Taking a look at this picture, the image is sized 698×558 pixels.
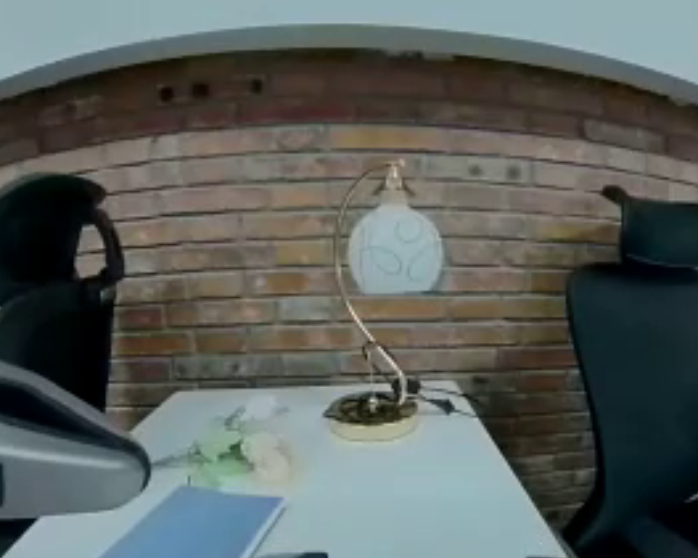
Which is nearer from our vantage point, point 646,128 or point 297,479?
point 297,479

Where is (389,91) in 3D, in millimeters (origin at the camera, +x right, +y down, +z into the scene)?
(74, -385, 808)

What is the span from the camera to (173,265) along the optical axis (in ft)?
2.80

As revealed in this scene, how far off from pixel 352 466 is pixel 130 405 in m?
0.65

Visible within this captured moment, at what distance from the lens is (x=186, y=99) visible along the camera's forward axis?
2.716ft

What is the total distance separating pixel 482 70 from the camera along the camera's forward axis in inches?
31.24

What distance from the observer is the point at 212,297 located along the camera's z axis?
855 millimetres

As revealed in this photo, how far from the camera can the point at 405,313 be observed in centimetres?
83.8

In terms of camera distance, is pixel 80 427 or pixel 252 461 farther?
pixel 252 461

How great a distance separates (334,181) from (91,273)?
572 mm

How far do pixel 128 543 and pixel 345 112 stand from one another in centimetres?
79.4

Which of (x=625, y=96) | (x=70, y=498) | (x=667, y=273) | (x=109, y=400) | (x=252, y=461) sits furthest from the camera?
(x=109, y=400)

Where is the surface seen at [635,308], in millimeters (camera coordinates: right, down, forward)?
(531, 35, 630)

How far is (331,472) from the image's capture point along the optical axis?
1.583 feet

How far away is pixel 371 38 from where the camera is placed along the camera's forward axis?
0.71 metres

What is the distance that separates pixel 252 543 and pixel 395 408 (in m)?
0.32

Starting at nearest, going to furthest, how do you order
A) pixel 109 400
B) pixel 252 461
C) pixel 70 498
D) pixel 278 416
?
pixel 70 498
pixel 252 461
pixel 278 416
pixel 109 400

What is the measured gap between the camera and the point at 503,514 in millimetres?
360

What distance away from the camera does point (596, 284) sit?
0.63 meters

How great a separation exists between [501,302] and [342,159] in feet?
1.46

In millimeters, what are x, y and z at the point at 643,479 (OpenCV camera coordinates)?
(550, 363, 558)

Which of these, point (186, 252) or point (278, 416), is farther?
point (186, 252)

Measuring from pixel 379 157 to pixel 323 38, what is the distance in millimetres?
247
